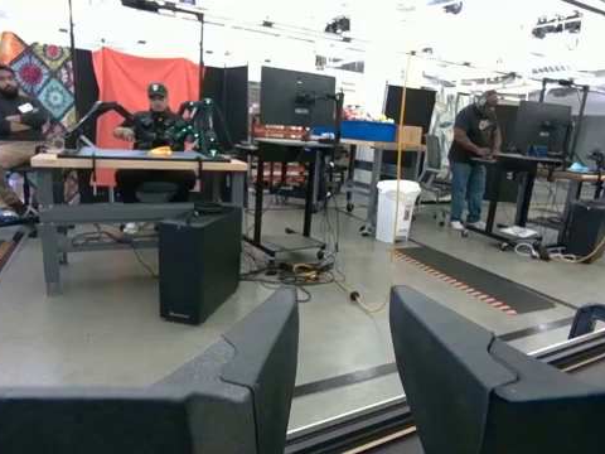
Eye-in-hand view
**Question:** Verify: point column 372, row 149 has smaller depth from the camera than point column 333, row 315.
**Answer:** no

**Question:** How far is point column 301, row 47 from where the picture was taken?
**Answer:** approx. 4.53 meters

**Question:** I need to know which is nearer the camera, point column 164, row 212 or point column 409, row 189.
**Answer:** point column 164, row 212

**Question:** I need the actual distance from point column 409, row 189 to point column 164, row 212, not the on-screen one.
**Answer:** approx. 2.11 meters

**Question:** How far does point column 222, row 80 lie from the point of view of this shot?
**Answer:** approx. 3.57 meters

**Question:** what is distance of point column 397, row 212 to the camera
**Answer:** approx. 3.49 meters

